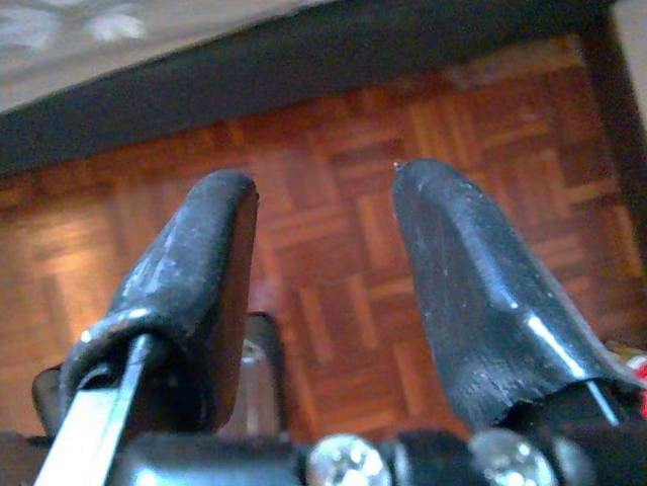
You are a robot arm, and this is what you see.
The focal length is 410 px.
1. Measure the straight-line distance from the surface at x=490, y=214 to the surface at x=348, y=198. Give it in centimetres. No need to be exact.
about 64 centimetres
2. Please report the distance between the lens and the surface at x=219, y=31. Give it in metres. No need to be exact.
about 0.41 metres
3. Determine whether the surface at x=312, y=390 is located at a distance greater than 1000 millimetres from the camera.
no
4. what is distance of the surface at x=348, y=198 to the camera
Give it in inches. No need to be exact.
about 28 inches
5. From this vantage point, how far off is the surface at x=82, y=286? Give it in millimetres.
about 672 millimetres
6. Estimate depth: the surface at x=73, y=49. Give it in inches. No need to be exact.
about 15 inches
